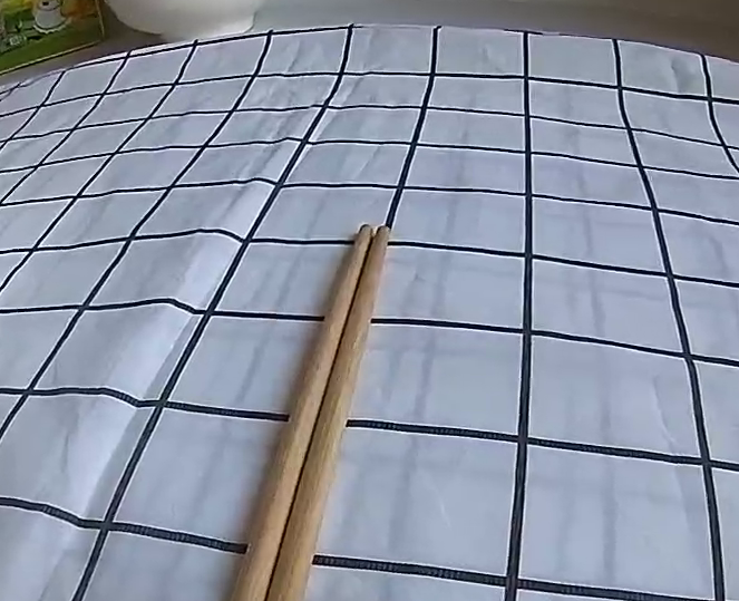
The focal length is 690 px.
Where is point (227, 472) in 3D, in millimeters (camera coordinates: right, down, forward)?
(-34, 40, 157)

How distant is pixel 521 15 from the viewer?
1.527ft

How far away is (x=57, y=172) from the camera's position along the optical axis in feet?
1.012

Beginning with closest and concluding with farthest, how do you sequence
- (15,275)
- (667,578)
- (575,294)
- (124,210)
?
1. (667,578)
2. (575,294)
3. (15,275)
4. (124,210)

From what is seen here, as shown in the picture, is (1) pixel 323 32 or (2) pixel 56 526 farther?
(1) pixel 323 32

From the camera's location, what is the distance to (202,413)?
0.173 meters

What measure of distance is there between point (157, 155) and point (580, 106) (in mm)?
197

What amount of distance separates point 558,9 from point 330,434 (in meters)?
0.439

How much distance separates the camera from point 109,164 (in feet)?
0.993

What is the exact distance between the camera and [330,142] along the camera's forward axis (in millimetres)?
294

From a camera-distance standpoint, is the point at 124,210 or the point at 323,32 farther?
the point at 323,32

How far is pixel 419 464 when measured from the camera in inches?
6.11

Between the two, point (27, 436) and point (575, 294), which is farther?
point (575, 294)

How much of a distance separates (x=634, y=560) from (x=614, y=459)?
0.028m

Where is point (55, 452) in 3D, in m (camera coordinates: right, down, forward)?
(-0.082, 0.036, 0.163)

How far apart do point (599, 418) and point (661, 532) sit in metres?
0.035

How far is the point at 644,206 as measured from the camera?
24.2 centimetres

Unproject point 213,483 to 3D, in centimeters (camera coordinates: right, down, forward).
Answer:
(-3.7, 4.2, 15.5)

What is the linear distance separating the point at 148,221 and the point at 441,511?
16.5 cm

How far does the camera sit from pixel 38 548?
14.1 cm

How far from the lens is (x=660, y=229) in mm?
230

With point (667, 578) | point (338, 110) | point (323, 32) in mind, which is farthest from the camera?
point (323, 32)

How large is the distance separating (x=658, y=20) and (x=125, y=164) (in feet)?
1.325
